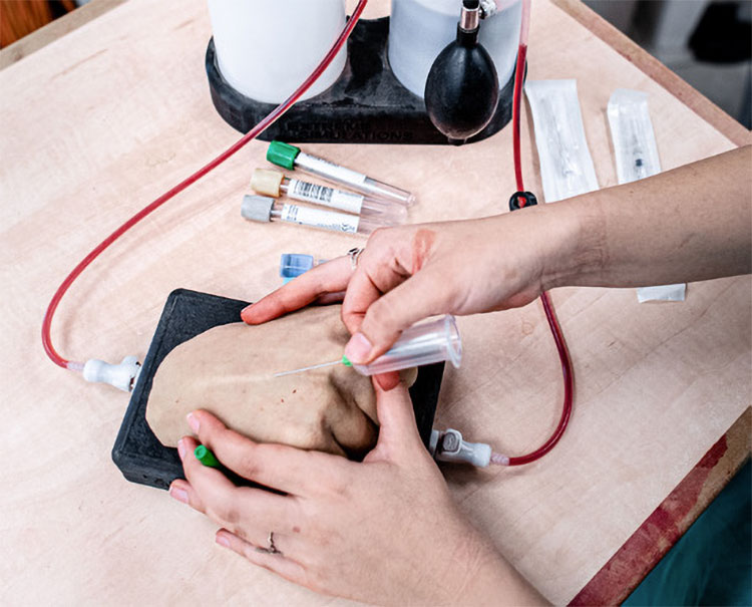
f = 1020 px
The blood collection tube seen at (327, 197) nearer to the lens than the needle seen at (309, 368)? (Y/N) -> N.
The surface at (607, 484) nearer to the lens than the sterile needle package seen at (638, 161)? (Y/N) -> Y.
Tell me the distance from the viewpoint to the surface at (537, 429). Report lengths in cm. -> Looks like 61.3 cm.
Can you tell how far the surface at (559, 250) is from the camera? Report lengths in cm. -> Roughly 57.2 cm from the viewpoint.
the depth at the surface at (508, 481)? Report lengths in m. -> Approximately 0.600 m.
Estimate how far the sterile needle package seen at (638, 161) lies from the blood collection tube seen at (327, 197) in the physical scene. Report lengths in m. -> approx 0.215 m
